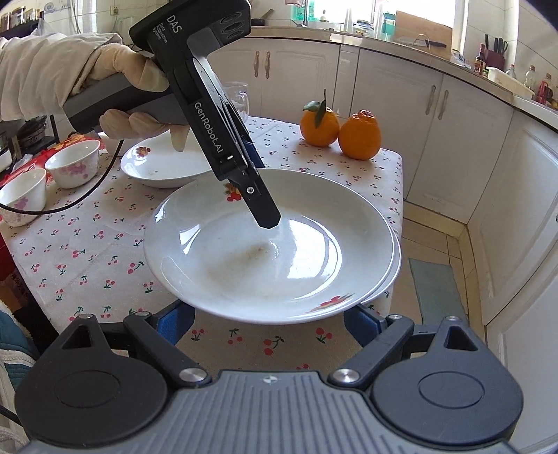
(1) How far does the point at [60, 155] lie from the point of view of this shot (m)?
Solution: 0.332 metres
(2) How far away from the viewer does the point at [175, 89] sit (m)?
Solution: 0.134 metres
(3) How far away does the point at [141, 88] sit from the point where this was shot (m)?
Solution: 0.149 metres
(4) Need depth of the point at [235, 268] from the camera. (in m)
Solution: 0.162 metres
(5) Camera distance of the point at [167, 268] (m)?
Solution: 0.135 metres
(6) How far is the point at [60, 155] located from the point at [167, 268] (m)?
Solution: 0.409 metres
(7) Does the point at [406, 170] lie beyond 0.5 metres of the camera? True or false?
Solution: true
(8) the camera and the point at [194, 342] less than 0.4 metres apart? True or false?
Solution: true
